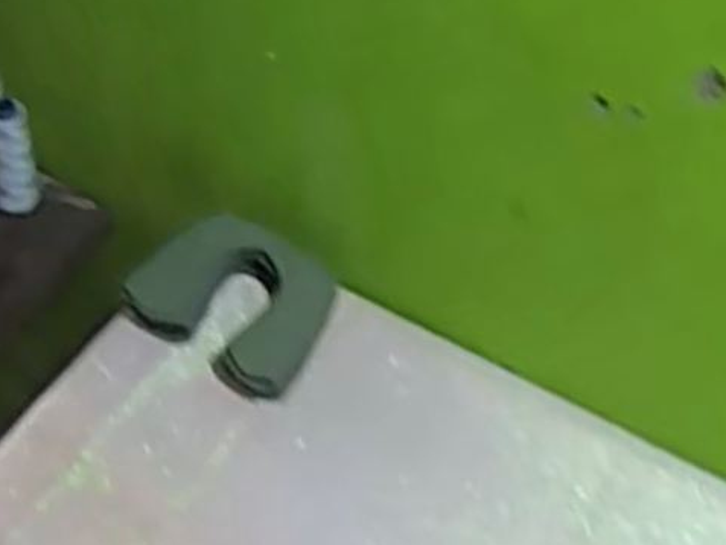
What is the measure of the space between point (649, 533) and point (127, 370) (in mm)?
431

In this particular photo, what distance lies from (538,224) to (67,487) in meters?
0.41

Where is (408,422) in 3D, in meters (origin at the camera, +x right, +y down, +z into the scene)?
(0.036, 0.121, 0.988)

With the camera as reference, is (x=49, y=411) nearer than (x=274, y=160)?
Yes

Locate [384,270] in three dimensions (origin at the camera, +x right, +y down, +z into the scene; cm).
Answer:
(1.8, -0.2, 107.8)

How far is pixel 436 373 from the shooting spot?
1022mm

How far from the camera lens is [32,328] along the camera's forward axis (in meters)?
1.11

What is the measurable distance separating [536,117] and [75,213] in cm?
45.7

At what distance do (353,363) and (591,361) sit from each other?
0.19m

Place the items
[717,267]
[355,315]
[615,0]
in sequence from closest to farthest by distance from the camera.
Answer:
1. [615,0]
2. [717,267]
3. [355,315]

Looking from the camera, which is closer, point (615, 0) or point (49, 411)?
point (615, 0)

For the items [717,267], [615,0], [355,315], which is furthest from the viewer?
[355,315]

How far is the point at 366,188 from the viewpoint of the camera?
1.06 metres

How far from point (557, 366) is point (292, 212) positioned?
0.27 metres

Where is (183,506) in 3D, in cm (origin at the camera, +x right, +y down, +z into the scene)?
(-13.7, 17.9, 91.7)

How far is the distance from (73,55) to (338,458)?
0.44 m

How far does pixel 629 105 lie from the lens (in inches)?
33.17

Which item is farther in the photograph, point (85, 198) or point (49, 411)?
point (85, 198)

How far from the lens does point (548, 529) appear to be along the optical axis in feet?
3.12

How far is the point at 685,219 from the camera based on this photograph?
2.947 ft

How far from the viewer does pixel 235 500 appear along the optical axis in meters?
0.93

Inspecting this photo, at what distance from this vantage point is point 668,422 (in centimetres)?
100.8

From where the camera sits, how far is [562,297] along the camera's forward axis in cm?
98.7
